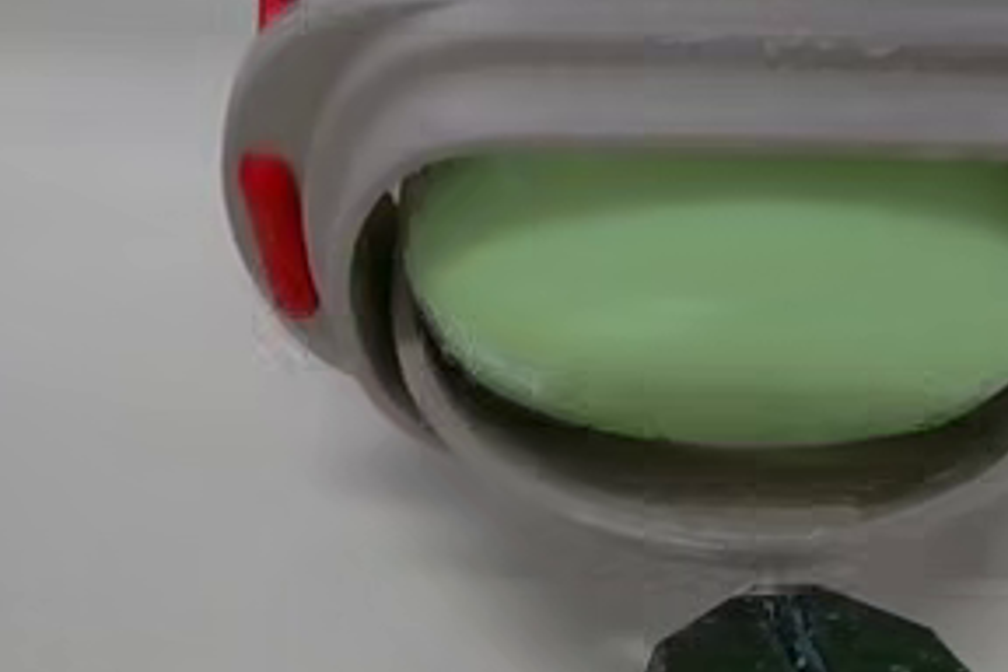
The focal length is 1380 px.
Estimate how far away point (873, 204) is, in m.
0.090
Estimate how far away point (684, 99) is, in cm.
8.7
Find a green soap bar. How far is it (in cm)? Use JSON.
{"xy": [649, 295], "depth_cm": 9.0}
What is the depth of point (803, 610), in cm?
9.4
